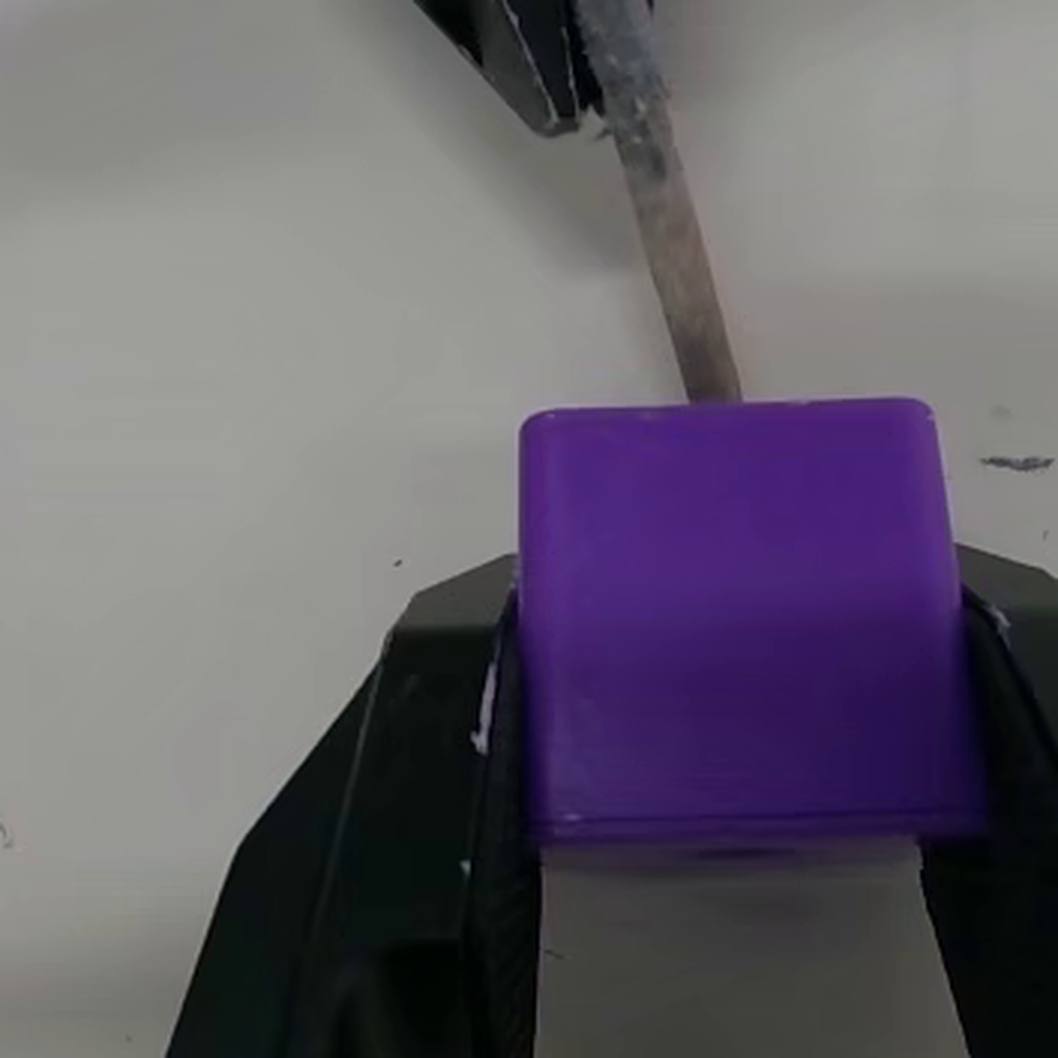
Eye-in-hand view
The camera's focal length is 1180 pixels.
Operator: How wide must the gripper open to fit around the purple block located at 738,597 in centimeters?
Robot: 2.8
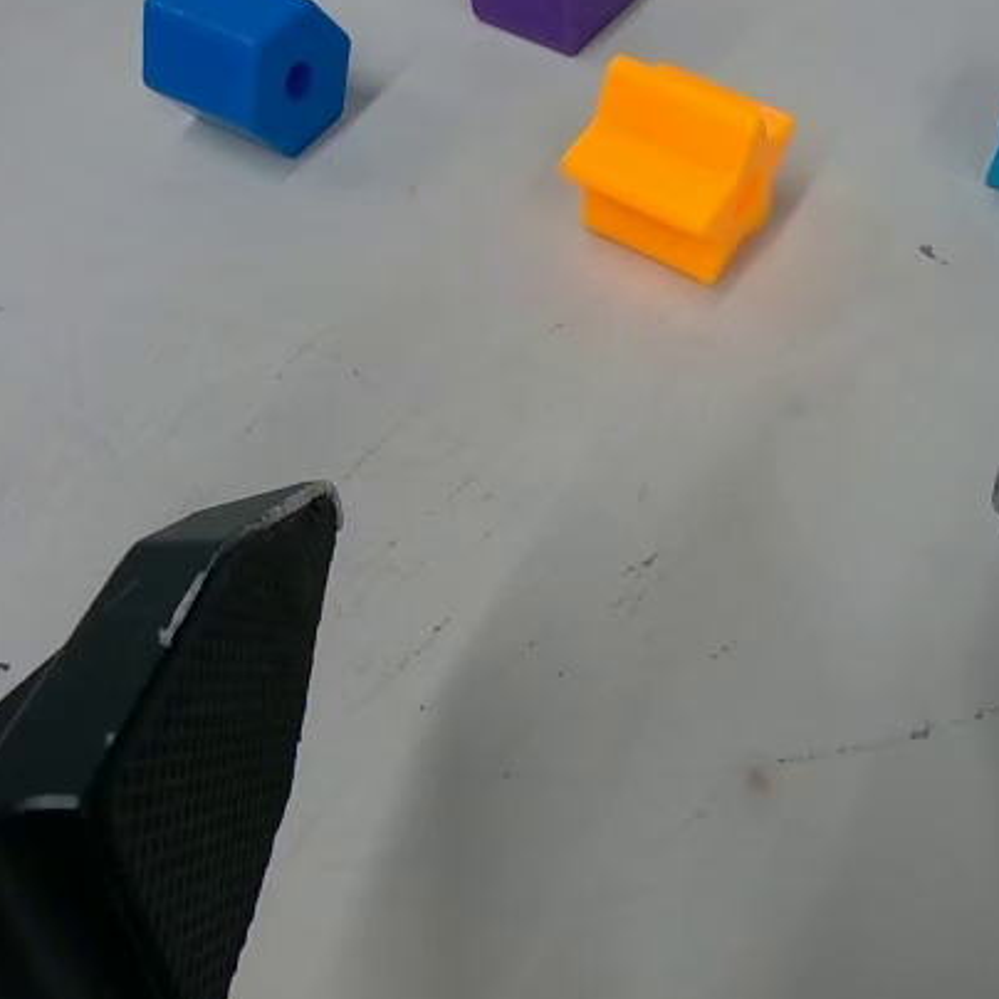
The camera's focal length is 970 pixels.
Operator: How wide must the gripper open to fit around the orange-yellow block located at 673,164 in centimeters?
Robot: 3.5
